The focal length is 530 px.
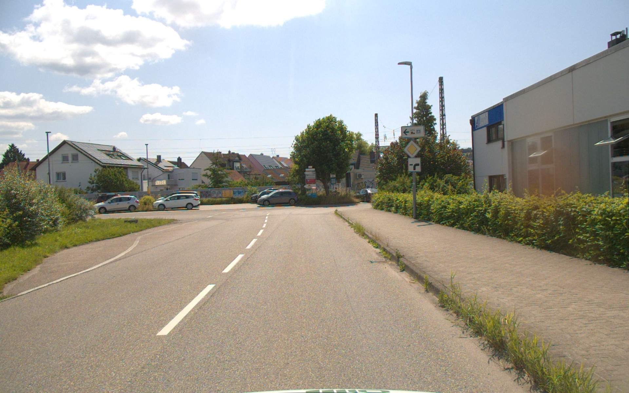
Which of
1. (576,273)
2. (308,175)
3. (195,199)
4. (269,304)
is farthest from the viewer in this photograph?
(308,175)

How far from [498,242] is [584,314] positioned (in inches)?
259

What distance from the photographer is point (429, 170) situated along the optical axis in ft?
119

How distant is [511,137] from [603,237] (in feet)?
36.7

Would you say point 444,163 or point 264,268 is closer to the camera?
point 264,268

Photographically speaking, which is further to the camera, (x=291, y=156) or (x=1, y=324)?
(x=291, y=156)

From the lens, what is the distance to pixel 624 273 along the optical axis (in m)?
7.58

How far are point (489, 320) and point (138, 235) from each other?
20708 mm

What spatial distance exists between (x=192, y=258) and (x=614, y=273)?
9453 millimetres

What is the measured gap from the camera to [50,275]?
39.9 feet

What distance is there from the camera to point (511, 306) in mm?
6214

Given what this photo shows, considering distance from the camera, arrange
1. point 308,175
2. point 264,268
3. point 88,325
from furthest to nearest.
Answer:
1. point 308,175
2. point 264,268
3. point 88,325

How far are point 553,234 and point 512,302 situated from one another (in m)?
4.77

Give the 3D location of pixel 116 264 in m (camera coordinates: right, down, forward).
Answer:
(-5.14, 1.73, 13.41)

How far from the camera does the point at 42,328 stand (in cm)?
660

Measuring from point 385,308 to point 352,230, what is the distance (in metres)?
13.2

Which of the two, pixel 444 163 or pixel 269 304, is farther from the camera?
pixel 444 163

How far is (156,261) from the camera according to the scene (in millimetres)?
13122

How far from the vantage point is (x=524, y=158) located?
18.7 metres

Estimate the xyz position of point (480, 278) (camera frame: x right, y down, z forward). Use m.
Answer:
(2.47, 1.25, 8.14)

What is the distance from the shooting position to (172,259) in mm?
13485

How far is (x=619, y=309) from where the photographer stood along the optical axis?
5670mm

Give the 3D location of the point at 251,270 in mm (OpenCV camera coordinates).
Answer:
(-1381, 1471, 10635)
